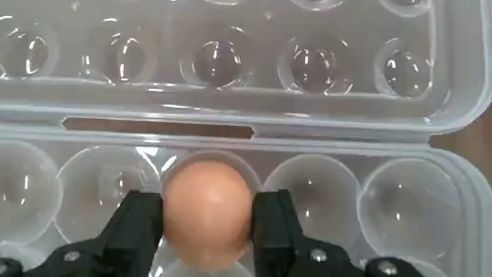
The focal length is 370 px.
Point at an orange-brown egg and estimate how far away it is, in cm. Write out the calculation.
Location: (207, 215)
Edges: (208, 161), (208, 269)
Span in the image = 269 - 161 = 108 px
Physical span: about 3.9 cm
Distance = focal length * physical span / span in the image = 370 * 3.9 / 108 = 13.4 cm
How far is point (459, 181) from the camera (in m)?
0.165
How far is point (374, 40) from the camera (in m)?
0.183
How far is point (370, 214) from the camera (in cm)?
17.7
